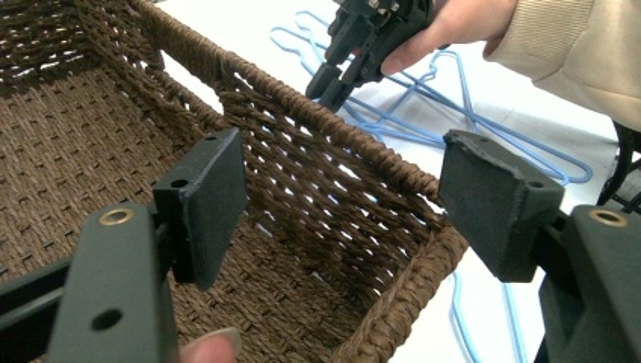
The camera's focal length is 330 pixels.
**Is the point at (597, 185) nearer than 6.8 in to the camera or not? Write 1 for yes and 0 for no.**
0

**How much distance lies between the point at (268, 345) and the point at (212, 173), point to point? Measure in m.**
Roughly 0.137 m in a straight line.

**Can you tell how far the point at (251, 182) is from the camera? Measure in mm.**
Looks like 212 mm.

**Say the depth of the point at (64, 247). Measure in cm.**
Roughly 20.8 cm.

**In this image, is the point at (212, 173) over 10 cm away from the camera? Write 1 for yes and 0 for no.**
0

